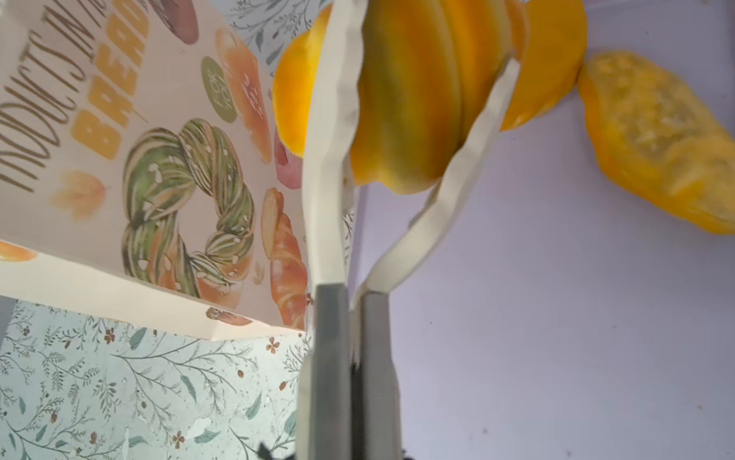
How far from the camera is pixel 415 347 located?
11.89 inches

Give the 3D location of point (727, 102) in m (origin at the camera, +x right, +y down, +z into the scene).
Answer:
(0.238, -0.078, 0.276)

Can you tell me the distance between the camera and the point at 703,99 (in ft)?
0.93

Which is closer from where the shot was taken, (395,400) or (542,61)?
(395,400)

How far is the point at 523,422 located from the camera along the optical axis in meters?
0.26

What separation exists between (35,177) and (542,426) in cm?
29.9

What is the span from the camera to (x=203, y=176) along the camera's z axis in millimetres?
234

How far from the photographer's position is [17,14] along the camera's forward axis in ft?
0.46

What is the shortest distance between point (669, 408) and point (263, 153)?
31.5 centimetres

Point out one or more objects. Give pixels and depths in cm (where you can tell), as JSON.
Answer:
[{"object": "bag", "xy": [67, 116], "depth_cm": 15.4}, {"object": "seeded oval bread", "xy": [668, 147], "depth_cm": 24.7}, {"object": "ribbed orange roll", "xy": [425, 74]}, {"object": "tray", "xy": [583, 341], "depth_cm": 26.1}]

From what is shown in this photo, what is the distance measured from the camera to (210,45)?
0.27 m

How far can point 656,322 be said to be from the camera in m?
0.25

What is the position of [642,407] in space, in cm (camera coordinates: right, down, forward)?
(16.6, 10.1, 23.9)

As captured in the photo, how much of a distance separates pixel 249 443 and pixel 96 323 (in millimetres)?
272

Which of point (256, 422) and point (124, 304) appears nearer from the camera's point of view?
point (124, 304)

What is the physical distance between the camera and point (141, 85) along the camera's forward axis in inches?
7.46

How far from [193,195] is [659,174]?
10.91 inches

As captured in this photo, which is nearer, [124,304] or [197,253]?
[197,253]
